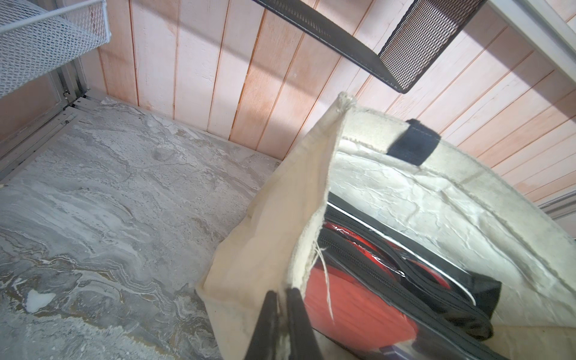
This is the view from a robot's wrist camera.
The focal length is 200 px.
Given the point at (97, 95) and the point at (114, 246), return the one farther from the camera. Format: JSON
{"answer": "point at (97, 95)"}
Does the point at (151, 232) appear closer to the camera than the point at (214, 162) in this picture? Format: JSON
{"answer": true}
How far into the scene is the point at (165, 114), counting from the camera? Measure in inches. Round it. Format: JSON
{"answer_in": 16}
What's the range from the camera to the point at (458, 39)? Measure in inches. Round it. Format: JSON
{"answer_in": 12}
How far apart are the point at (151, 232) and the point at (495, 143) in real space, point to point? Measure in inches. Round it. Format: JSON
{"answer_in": 27}
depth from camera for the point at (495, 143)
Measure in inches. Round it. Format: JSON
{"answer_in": 17}
